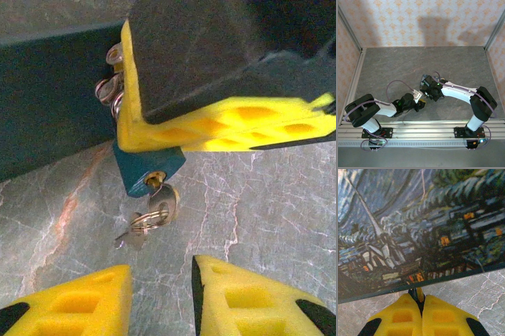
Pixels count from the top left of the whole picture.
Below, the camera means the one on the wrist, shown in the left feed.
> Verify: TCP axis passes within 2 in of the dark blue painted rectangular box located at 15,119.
No
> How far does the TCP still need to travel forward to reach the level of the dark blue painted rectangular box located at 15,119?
The fingertips would draw even with the dark blue painted rectangular box located at 15,119 after a forward move of 2.2 cm.
